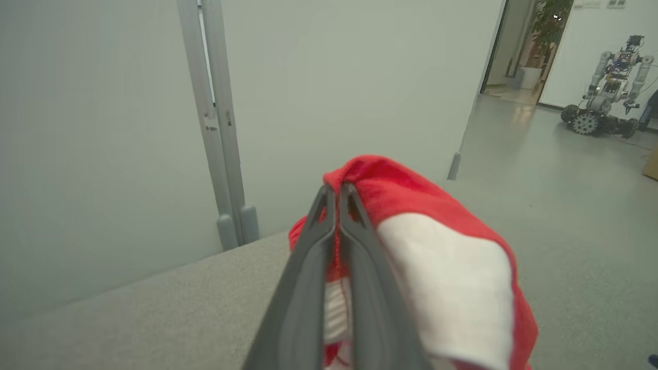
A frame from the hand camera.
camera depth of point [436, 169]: 41.8 inches.
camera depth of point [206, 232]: 25.1 inches.
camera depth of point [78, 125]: 16.5 inches.
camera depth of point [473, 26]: 32.1 inches.
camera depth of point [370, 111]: 29.8 inches.
